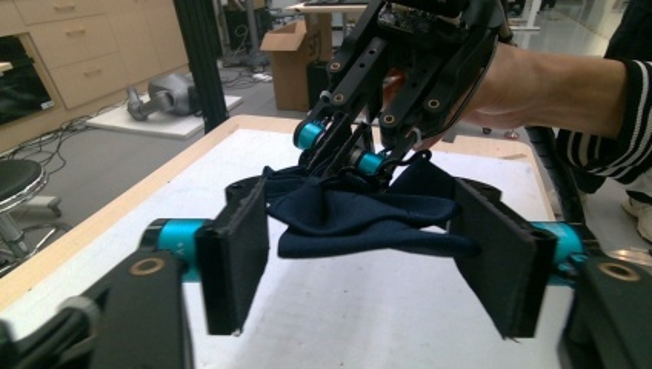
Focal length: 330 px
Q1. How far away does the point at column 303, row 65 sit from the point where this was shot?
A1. 86.1 inches.

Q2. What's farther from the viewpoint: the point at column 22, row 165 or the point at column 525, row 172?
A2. The point at column 22, row 165.

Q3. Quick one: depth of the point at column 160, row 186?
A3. 19.3 inches.

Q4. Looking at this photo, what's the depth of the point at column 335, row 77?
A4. 7.3 inches.

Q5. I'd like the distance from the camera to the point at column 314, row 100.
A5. 89.3 inches.

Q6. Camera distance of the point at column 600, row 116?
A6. 9.1 inches.

